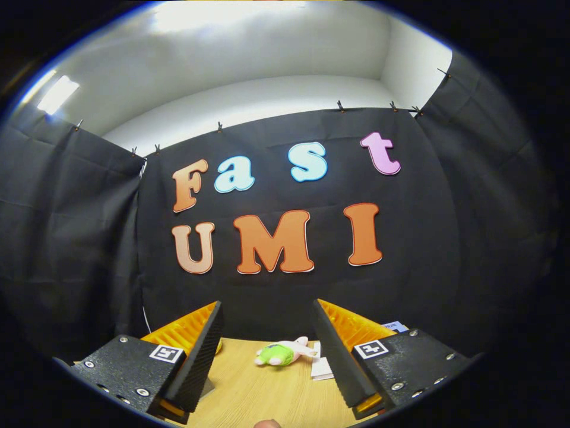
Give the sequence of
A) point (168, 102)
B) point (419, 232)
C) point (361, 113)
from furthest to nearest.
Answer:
1. point (168, 102)
2. point (361, 113)
3. point (419, 232)

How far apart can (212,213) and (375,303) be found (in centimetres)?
98.0

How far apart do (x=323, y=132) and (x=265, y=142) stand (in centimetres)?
35.2

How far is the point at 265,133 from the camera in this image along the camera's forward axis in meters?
1.105

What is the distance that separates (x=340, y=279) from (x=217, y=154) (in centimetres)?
108.4

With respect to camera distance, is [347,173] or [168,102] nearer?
[347,173]

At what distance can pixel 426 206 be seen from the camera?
2.590ft

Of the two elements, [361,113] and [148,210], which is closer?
[361,113]

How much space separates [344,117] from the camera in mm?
1031

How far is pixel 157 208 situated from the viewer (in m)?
1.127

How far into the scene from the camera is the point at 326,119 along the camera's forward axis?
41.30 inches

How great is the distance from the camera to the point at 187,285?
0.931 meters

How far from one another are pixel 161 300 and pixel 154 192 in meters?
0.868

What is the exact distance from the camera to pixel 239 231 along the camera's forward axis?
95.1cm

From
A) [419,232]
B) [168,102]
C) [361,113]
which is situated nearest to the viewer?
[419,232]

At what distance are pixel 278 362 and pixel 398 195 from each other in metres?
0.935

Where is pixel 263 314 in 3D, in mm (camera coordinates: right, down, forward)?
(-93, 545, 808)

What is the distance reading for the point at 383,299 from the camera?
0.717m

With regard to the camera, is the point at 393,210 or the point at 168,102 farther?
the point at 168,102

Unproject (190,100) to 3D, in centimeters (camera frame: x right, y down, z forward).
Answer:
(-127.8, -189.4, 208.0)

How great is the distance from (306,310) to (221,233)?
0.608 metres

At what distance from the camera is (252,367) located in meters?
0.480

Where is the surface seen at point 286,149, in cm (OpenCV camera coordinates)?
(1.4, -41.2, 103.3)
